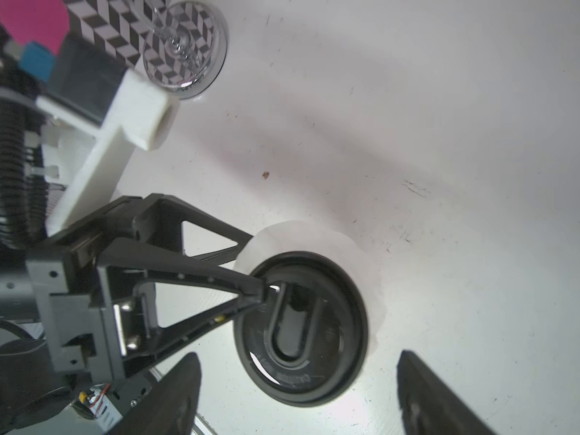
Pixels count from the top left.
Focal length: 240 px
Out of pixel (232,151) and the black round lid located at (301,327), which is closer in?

black round lid located at (301,327)

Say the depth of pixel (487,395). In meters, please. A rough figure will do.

0.27

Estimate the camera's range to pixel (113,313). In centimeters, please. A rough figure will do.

11

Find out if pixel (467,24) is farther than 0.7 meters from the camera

no

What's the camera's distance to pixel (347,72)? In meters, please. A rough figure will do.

0.35

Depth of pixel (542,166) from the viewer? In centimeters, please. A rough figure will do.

29

